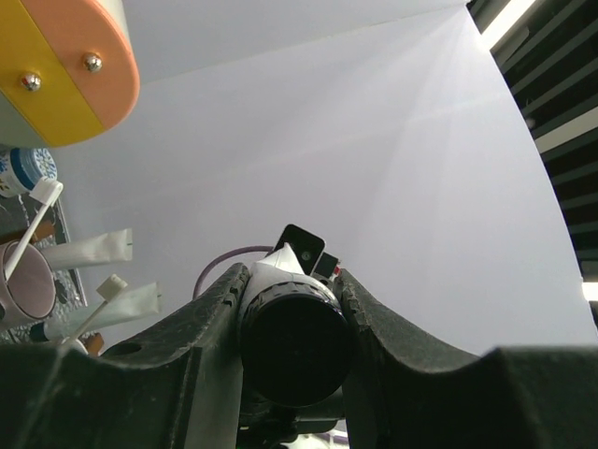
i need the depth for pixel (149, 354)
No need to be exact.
That's 7 centimetres.
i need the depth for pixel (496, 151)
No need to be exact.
That's 88 centimetres.
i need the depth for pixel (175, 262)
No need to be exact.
That's 81 centimetres.
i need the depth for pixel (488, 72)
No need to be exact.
That's 92 centimetres.
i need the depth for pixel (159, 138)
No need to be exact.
That's 85 centimetres.
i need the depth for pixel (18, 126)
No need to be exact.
That's 52 centimetres.
